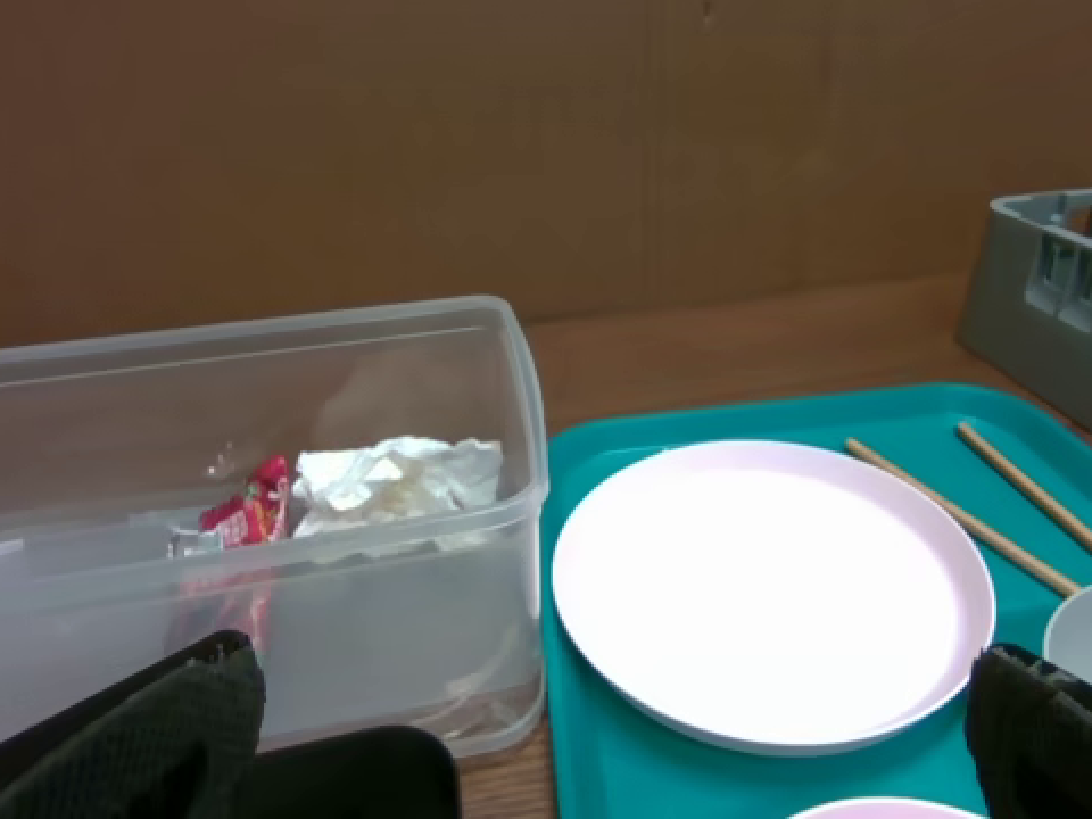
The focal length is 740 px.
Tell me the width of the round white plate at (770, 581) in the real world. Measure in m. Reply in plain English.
0.183 m, roughly.
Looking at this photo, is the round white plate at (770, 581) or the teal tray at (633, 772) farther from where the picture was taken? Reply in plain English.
Farther: the round white plate
